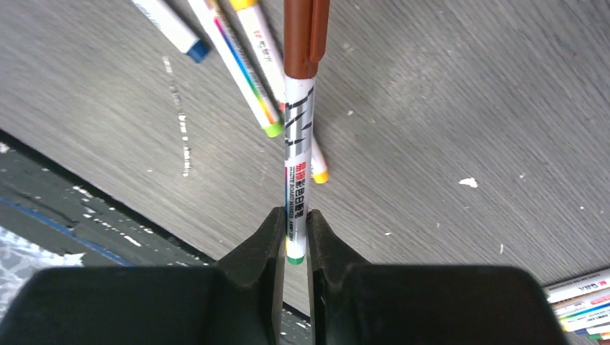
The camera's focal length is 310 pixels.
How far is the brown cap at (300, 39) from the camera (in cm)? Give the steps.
True size ≈ 1.2 cm
Edges: (284, 39), (326, 39)
Size in the image = 326 - 284 = 42 px
Distance = focal length * true size / size in the image = 310 * 1.2 / 42 = 8.9 cm
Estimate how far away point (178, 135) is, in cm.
19.2
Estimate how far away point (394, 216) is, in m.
0.21
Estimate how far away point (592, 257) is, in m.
0.20
